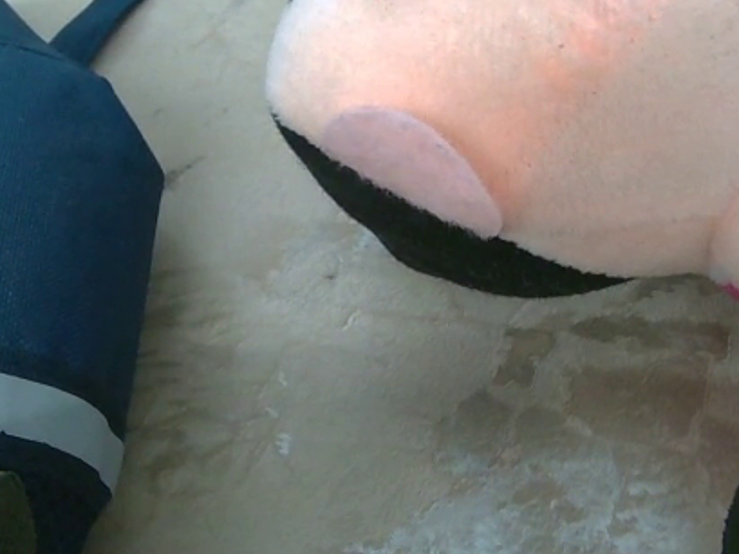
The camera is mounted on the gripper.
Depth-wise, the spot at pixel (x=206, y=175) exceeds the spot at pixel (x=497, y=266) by 8.4 cm.
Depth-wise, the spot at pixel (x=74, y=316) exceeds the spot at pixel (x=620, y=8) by 4.5 cm.
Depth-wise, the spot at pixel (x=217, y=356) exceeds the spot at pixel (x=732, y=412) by 2.9 cm.
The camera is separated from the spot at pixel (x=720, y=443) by 14.1 cm.
